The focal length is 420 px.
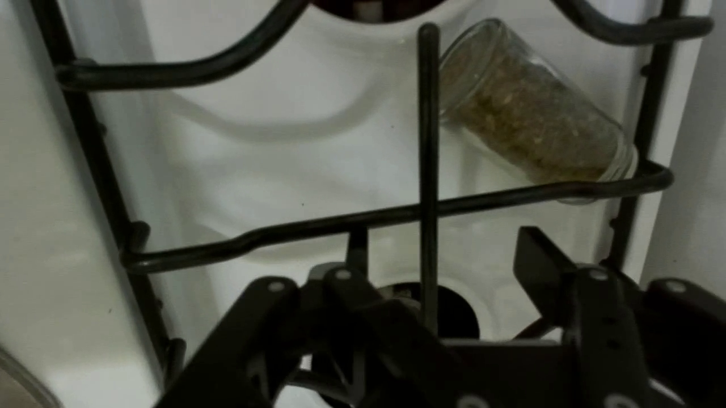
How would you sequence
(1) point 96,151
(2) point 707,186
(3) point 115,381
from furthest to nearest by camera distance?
1. (2) point 707,186
2. (3) point 115,381
3. (1) point 96,151

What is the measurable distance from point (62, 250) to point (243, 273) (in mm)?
72

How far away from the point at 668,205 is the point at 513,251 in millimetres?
96

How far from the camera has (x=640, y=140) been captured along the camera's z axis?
19.7 cm

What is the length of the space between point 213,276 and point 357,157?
87 mm

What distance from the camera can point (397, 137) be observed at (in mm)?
188

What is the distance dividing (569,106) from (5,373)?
0.243m

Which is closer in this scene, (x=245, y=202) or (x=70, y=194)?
(x=70, y=194)

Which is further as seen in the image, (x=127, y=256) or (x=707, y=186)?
(x=707, y=186)

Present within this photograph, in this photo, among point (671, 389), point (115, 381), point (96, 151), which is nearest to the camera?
point (671, 389)

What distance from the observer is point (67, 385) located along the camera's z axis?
17.3 centimetres

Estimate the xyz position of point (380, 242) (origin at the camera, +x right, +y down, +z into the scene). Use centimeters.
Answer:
(0.8, 1.9, 21.0)

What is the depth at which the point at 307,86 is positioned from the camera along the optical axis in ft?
0.558

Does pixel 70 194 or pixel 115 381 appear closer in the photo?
pixel 70 194

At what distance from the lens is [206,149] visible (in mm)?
170

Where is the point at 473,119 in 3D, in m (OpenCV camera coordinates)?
(0.042, -0.033, 0.160)

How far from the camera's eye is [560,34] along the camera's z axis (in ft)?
0.598

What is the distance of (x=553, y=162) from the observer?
176mm

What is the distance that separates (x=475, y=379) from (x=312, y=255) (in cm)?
13.7

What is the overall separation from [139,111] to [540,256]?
0.508ft

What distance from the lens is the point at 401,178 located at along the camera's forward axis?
19.7cm

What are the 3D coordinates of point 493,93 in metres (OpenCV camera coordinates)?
(0.047, -0.041, 0.153)

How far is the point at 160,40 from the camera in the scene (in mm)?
150
